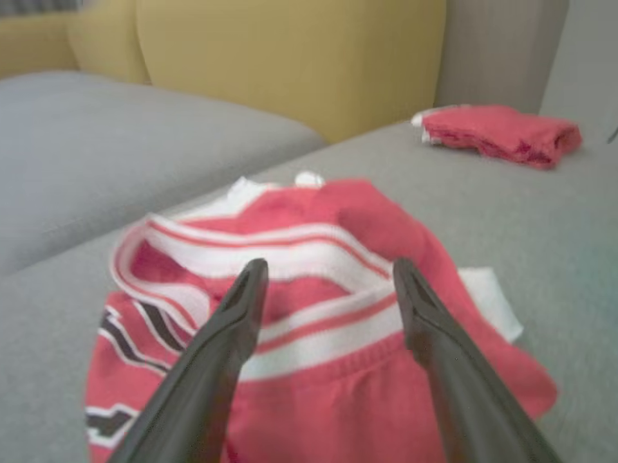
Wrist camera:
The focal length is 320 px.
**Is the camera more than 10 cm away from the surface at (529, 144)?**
yes

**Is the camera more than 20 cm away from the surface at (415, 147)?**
yes

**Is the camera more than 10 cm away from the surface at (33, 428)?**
yes

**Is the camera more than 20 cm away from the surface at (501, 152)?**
yes

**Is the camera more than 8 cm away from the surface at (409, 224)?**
yes

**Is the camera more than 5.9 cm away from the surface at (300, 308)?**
yes

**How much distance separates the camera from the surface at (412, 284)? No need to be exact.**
9 cm

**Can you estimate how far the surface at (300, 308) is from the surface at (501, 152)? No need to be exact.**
35 cm

